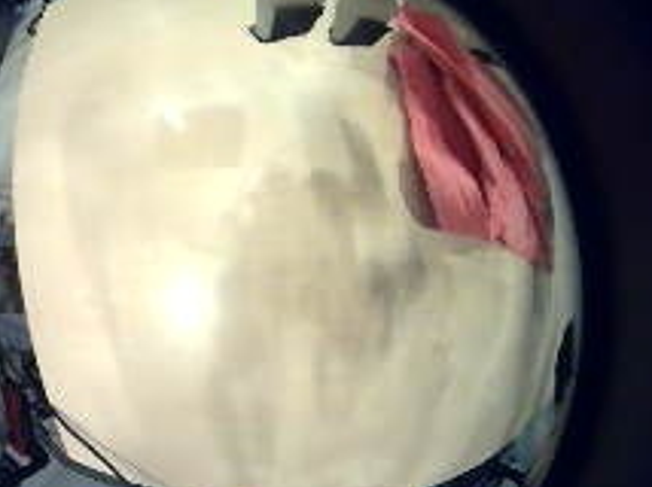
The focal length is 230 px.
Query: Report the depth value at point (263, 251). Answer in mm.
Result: The distance from the camera to point (263, 251) is 155 mm.
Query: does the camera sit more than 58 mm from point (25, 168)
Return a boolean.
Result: true
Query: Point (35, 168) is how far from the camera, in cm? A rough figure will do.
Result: From where the picture was taken, point (35, 168) is about 10 cm away.
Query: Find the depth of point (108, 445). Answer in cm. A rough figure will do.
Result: Looking through the camera, point (108, 445) is about 10 cm away.
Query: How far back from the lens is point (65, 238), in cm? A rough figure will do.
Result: Relative to the camera, point (65, 238) sits at a depth of 11 cm.
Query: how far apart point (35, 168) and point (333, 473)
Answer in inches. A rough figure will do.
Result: The 3D distance between point (35, 168) and point (333, 473) comes to 17 in.
